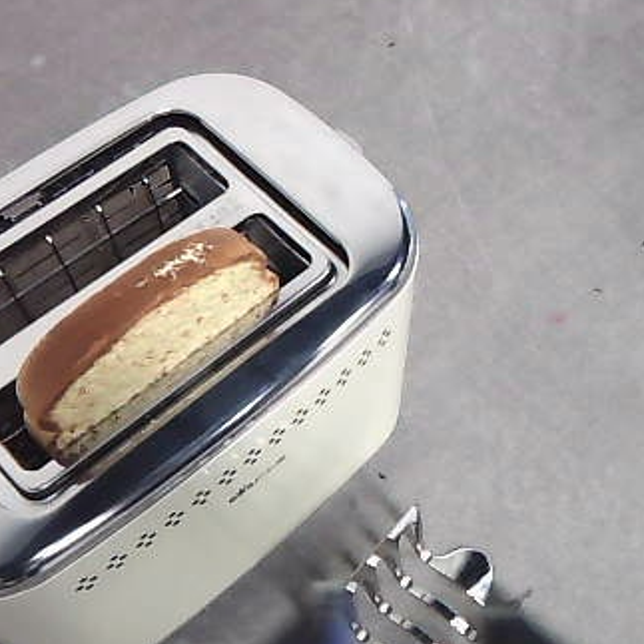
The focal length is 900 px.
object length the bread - 10.2 cm
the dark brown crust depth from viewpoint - 30.4 cm
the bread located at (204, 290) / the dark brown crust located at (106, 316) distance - 3.5 cm
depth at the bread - 32.0 cm
